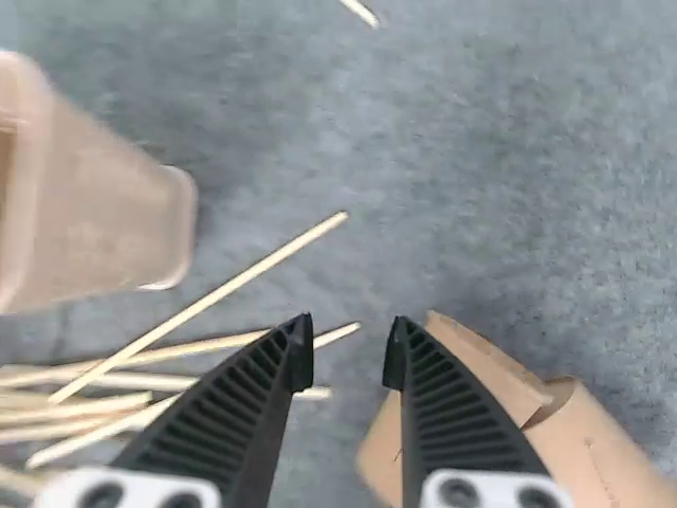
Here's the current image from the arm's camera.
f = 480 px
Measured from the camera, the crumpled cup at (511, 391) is 221 millimetres away.
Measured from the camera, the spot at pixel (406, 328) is 126 millimetres away.
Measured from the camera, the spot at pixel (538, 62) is 297 millimetres away.
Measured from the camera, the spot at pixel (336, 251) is 288 millimetres away.
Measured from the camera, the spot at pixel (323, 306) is 287 millimetres away.
